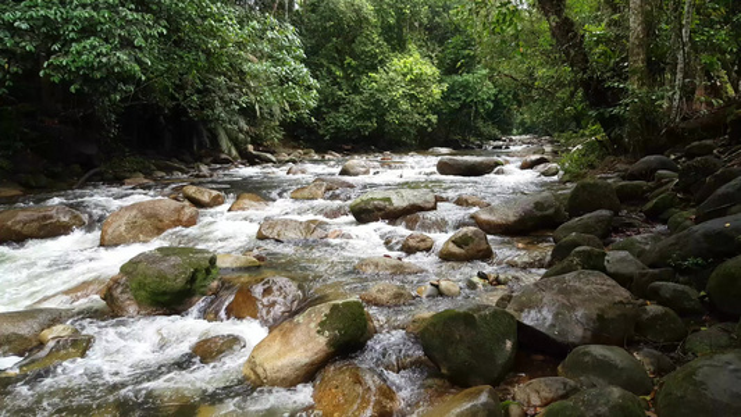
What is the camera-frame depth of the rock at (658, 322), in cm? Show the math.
Edge pixels: (634, 329), (687, 329)
Physical size parallel to the image plane: about 37.4 cm
Apparent size = 687 - 634 = 53 px
Focal length: about 420 px
Distance from the camera = focal length * physical size / apparent size = 420 * 37.4 / 53 = 296.4 cm
